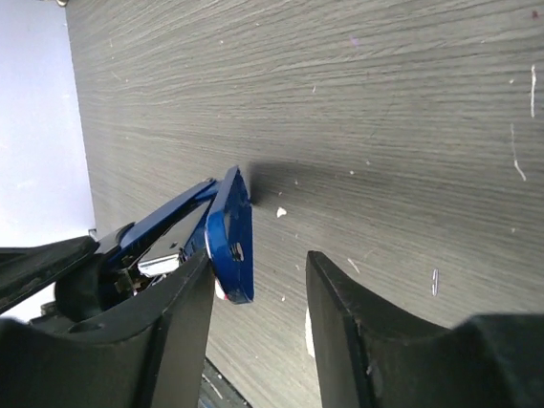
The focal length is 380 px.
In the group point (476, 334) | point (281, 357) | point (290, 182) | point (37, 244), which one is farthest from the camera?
point (37, 244)

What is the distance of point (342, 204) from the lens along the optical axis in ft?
0.670

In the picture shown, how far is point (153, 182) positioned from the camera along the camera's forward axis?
0.433m

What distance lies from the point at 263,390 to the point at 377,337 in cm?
28.1

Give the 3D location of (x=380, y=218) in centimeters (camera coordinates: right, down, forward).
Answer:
(5.3, 0.7, 18.6)

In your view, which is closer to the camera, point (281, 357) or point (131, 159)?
point (281, 357)

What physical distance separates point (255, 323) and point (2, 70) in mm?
659

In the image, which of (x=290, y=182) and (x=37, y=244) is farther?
(x=37, y=244)

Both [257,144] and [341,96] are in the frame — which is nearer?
[341,96]

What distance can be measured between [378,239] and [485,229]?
0.172 feet

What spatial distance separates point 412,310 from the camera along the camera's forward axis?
179mm

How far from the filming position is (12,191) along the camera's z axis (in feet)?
2.271

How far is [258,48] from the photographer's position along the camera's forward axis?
239 mm

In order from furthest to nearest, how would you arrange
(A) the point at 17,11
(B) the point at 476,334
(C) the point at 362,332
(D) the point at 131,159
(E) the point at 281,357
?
1. (A) the point at 17,11
2. (D) the point at 131,159
3. (E) the point at 281,357
4. (C) the point at 362,332
5. (B) the point at 476,334

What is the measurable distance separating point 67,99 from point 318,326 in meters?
0.757

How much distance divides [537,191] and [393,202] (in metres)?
0.059

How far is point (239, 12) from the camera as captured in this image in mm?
249

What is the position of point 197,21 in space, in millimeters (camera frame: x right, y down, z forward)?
(-58, -142, 293)

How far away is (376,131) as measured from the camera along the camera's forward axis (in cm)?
18.0

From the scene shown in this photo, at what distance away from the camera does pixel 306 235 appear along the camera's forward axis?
0.232m

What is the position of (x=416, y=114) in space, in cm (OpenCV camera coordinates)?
(6.2, -3.8, 16.2)

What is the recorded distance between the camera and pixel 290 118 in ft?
0.742

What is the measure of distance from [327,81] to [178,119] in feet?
0.633
